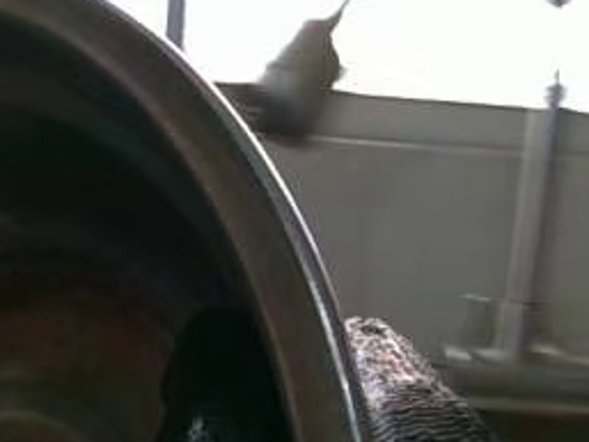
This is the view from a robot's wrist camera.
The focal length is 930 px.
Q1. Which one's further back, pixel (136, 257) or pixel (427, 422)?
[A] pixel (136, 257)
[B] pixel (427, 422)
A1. [A] pixel (136, 257)

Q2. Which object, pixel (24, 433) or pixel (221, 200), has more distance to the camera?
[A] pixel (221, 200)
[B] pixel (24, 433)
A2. [B] pixel (24, 433)

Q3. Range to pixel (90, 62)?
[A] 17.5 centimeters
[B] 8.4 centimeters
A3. [B] 8.4 centimeters

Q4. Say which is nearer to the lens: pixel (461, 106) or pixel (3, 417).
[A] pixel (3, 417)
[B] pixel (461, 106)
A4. [A] pixel (3, 417)

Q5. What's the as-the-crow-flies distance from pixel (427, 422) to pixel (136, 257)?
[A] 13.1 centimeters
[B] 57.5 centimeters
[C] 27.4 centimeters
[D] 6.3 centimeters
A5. [D] 6.3 centimeters

